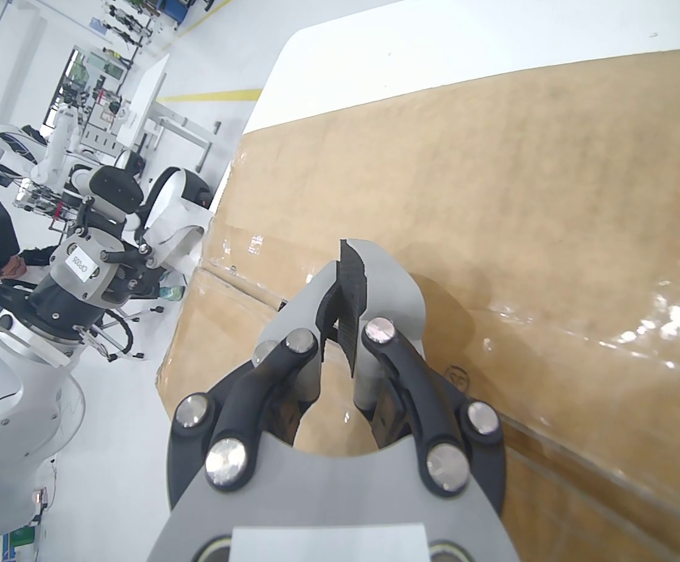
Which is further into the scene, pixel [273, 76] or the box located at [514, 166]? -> pixel [273, 76]
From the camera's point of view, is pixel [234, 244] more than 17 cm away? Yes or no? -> yes
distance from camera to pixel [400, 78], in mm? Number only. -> 358
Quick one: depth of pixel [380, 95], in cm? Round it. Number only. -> 38
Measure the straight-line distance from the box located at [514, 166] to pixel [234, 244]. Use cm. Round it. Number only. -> 18
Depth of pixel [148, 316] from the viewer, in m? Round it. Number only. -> 2.54
